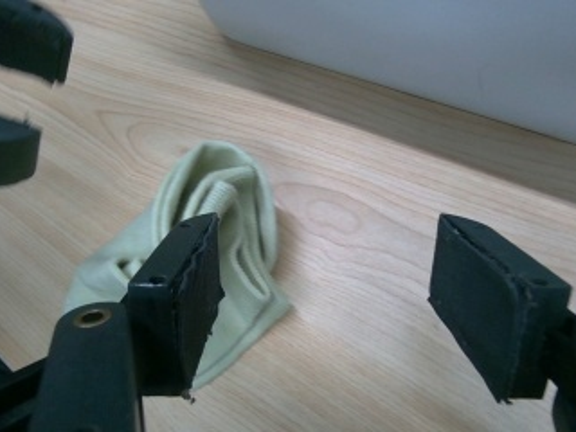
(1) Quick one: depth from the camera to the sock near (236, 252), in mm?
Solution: 148mm
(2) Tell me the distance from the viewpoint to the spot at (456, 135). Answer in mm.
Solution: 167mm
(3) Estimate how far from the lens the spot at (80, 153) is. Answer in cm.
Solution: 22.4cm
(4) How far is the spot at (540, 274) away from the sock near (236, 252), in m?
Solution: 0.102m
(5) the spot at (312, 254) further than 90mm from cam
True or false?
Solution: True
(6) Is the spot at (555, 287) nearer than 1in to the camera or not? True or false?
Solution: False
